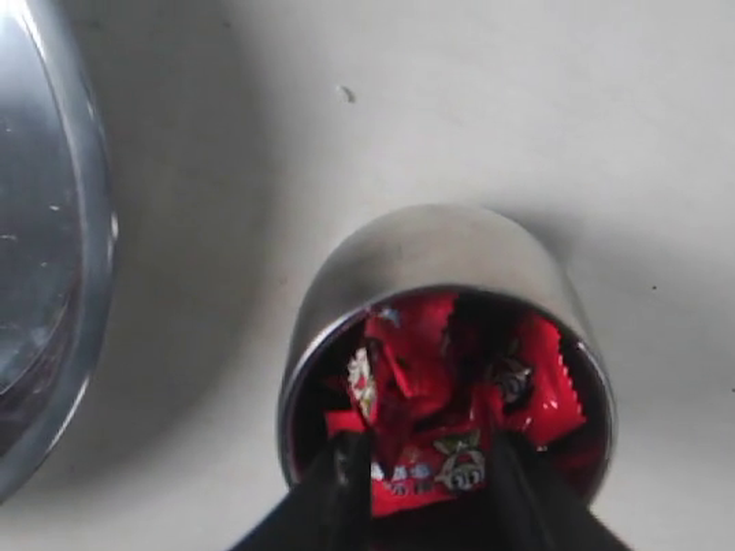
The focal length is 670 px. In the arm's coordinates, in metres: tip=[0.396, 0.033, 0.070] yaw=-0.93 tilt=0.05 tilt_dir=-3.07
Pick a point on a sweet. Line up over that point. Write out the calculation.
Sweet: pixel (418, 472)
Where the gripper would land: (434, 419)
Offset right in the picture ≈ -0.003 m
Offset up in the picture ≈ -0.013 m
Picture right, in the arm's axes = (cos(yaw), sin(yaw)) = (cos(-0.93), sin(-0.93)) = (0.598, -0.802)
Picture up, in the arm's axes = (-sin(yaw), cos(yaw)) = (0.802, 0.598)
Move = offset right × picture right + offset up × picture up = -0.003 × (0.598, -0.802) + (-0.013) × (0.802, 0.598) = (-0.012, -0.005) m
Target = tip + move = (0.396, 0.033) + (-0.012, -0.005) = (0.384, 0.028) m
Distance to move = √((-0.012)² + (-0.005)²) = 0.013 m
Lined up before moving (within 0.02 m)? 0.013 < 0.02, so yes
